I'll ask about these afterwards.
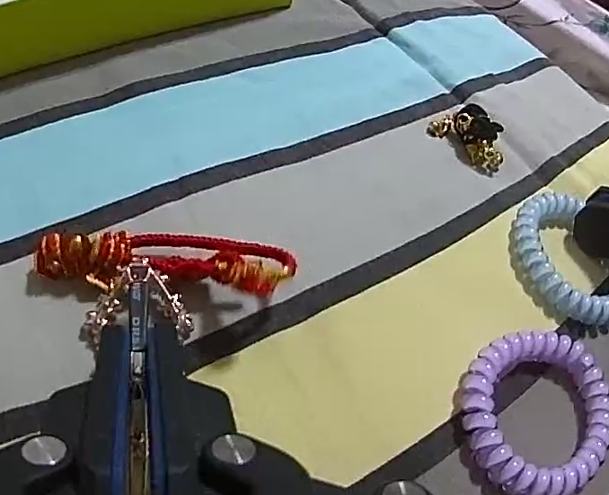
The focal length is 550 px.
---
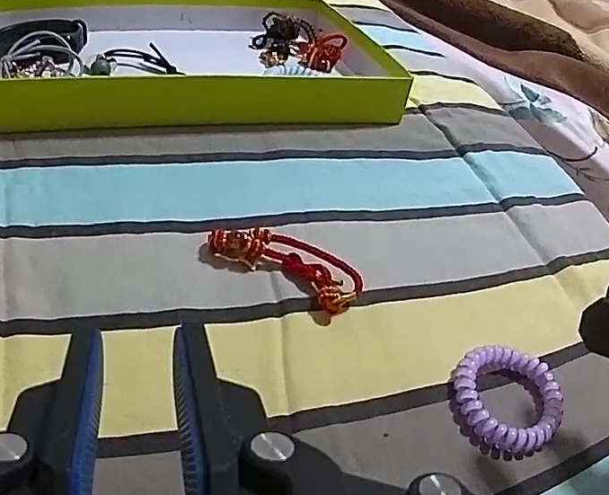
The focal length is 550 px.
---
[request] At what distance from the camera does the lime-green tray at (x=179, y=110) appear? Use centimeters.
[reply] 29.3
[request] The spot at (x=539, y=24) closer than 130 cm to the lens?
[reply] yes
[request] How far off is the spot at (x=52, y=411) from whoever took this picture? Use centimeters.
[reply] 8.2
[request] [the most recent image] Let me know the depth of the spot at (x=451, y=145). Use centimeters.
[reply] 35.9
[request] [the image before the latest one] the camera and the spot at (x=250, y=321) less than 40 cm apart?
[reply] yes
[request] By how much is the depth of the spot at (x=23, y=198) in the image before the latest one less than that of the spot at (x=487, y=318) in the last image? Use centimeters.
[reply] 9.8
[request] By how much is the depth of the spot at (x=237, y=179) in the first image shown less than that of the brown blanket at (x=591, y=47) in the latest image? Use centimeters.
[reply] 59.4
